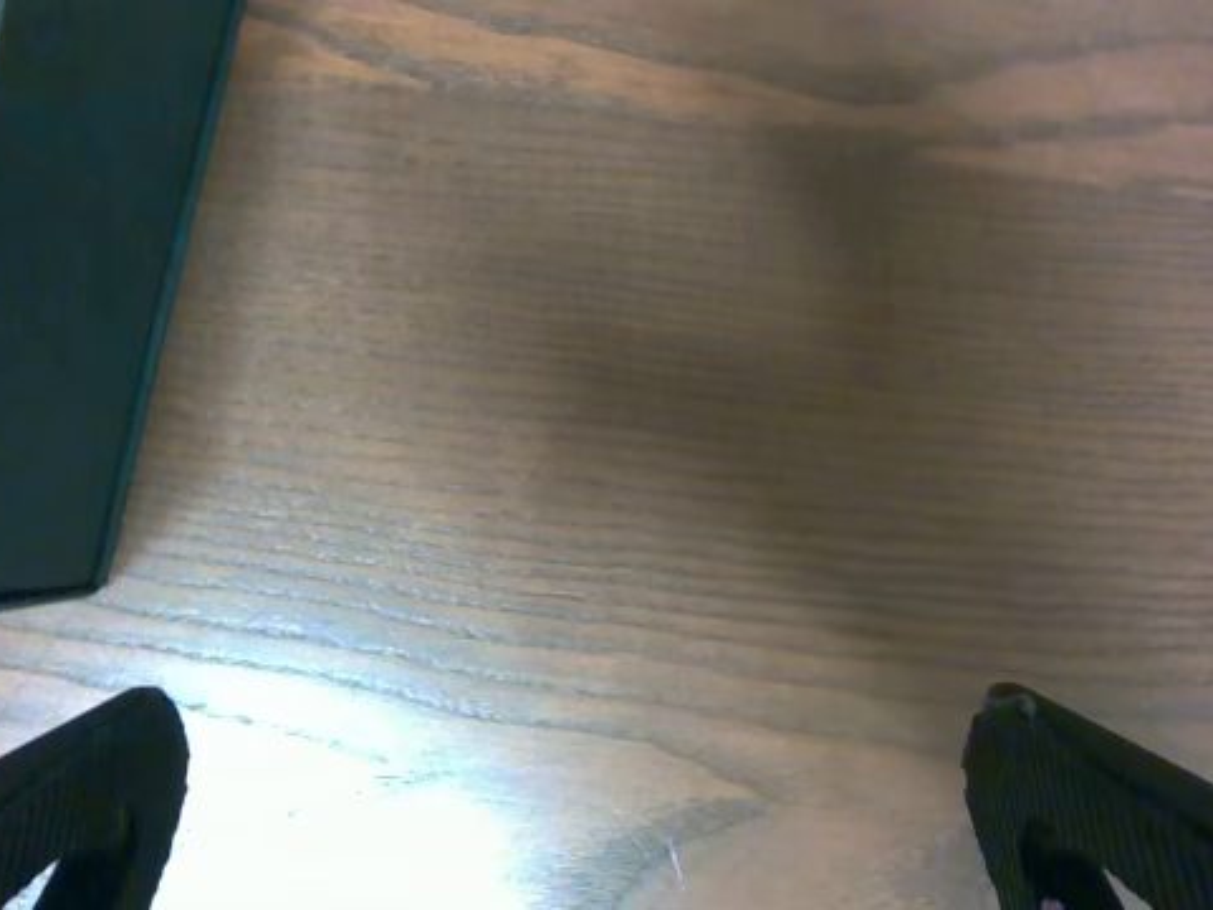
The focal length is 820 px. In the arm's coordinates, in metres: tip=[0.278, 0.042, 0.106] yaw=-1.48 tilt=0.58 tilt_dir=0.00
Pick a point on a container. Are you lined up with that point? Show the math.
Container: pixel (13, 304)
Where the gripper would land: (536, 653)
Error right in the picture: about -0.106 m
Error up in the picture: about 0.072 m
Picture right, in the arm's axes = (cos(yaw), sin(yaw)) = (cos(-1.48), sin(-1.48)) = (0.091, -0.996)
Picture up, in the arm's axes = (-sin(yaw), cos(yaw)) = (0.996, 0.091)
Move = error right * picture right + error up * picture up = -0.106 * (0.091, -0.996) + 0.072 * (0.996, 0.091) = (0.062, 0.112) m
Target = tip + move = (0.278, 0.042) + (0.062, 0.112) = (0.340, 0.154) m
Distance to move = sqrt(0.062^2 + 0.112^2) = 0.128 m
Lined up (within 0.02 m)? 0.128 >= 0.02, so no
